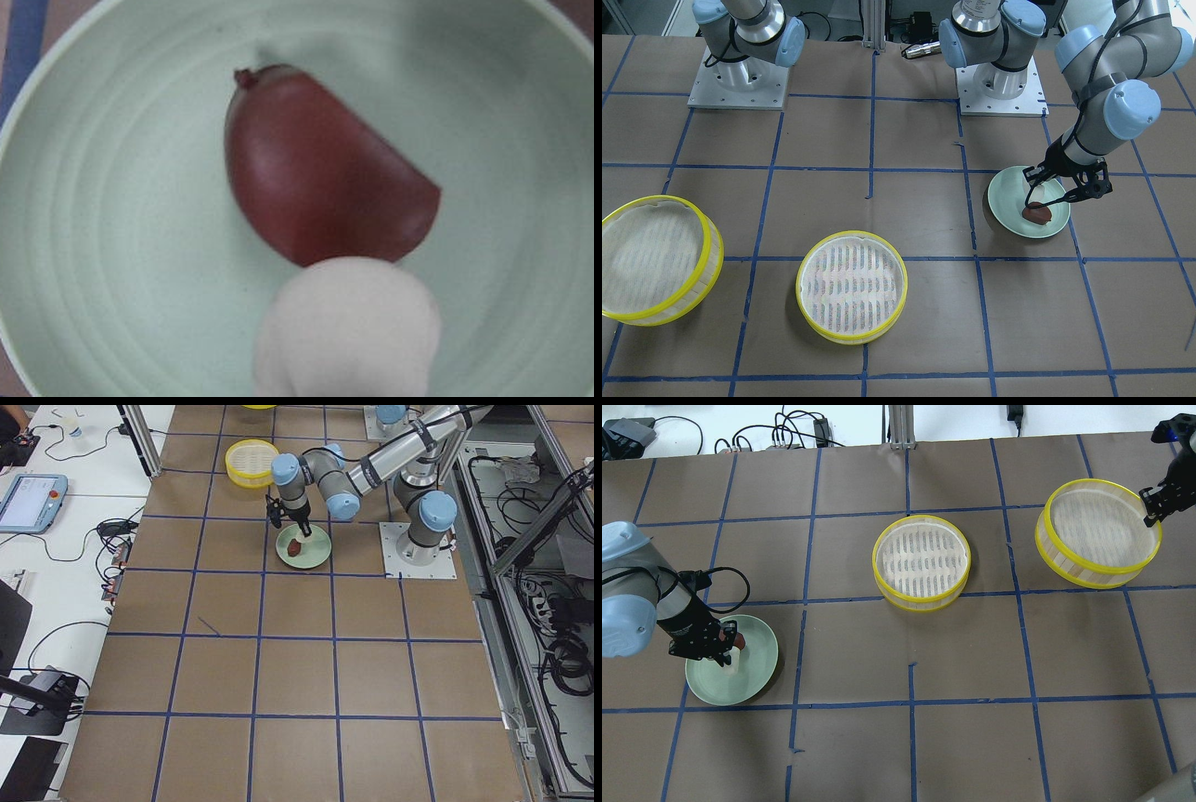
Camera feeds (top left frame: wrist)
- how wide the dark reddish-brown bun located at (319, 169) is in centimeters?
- About 4.1 centimeters
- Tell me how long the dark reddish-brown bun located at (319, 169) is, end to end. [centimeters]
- About 6.2 centimeters
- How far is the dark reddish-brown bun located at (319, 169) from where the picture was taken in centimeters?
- About 16.2 centimeters
